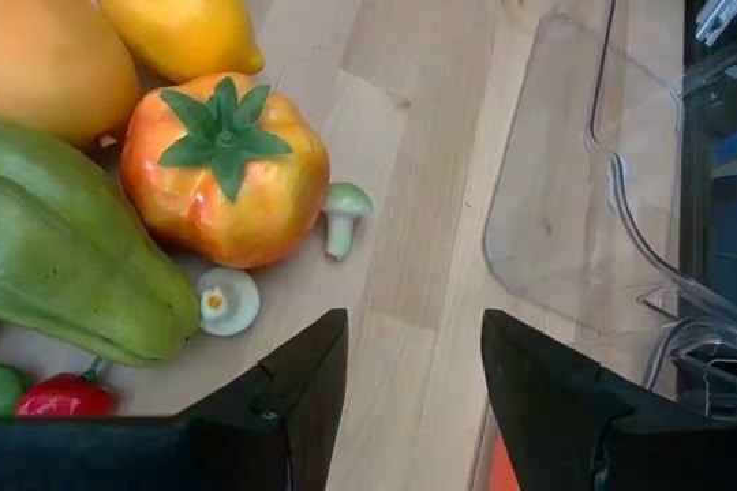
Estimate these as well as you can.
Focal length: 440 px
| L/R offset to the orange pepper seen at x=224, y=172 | left: 0.066 m |
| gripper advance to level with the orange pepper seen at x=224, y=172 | 0.062 m |
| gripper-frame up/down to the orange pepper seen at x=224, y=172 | up: 0.027 m |
